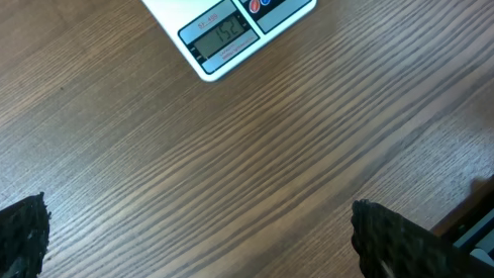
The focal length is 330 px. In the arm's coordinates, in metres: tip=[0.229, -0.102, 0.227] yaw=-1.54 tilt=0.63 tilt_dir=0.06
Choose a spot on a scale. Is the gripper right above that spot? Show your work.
Scale: pixel (223, 16)
Spot straight below the gripper: (211, 175)
Error right in the image ~ 0.011 m
Error up in the image ~ 0.160 m
Image right, in the arm's axes = (cos(yaw), sin(yaw)) = (cos(-1.54), sin(-1.54)) = (0.031, -1.000)
Image up, in the arm's axes = (-sin(yaw), cos(yaw)) = (1.000, 0.031)
Move = error right * image right + error up * image up = 0.011 * (0.031, -1.000) + 0.160 * (1.000, 0.031) = (0.160, -0.006) m
New position = tip + move = (0.229, -0.102) + (0.160, -0.006) = (0.389, -0.108) m
Length of the move = sqrt(0.160**2 + (-0.006)**2) = 0.160 m
Lined up (within 0.02 m)? 0.160 >= 0.02, so no
